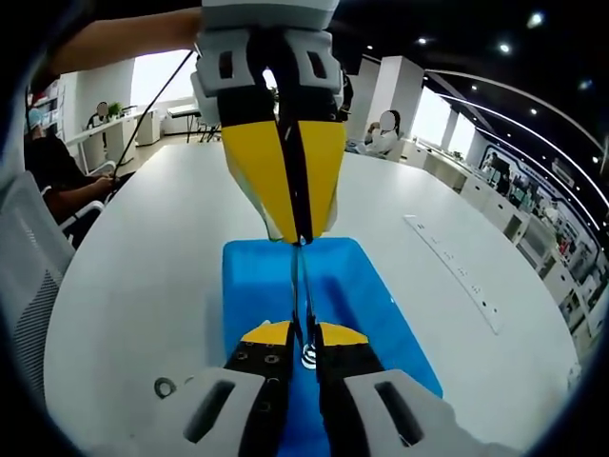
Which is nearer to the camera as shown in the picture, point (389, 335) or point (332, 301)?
point (389, 335)

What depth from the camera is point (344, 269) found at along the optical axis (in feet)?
0.64

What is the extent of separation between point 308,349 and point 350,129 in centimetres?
448.5

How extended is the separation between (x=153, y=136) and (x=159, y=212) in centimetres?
401.5

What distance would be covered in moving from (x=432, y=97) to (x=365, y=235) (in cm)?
557.4

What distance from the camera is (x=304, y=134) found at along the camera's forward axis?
0.235 ft

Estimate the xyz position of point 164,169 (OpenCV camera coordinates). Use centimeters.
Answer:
(-32.1, -14.2, 35.6)

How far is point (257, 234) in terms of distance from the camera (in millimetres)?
249

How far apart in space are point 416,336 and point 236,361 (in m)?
0.18

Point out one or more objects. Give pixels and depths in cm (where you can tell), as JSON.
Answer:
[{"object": "washer", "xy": [308, 359], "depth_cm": 13.4}, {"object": "tweezers", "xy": [303, 286]}, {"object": "container", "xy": [366, 295], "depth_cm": 16.3}, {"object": "power strip", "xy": [457, 271], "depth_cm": 26.5}]

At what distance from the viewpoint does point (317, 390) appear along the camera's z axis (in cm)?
11.6

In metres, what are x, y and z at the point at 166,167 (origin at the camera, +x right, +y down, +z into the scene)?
(-0.328, -0.153, 0.369)

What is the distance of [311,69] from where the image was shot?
76 mm

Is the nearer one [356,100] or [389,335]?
[389,335]

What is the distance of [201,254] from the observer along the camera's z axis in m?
0.20

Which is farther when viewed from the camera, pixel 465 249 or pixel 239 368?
pixel 465 249

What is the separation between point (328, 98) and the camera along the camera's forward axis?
3.03 inches

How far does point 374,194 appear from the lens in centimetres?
43.1
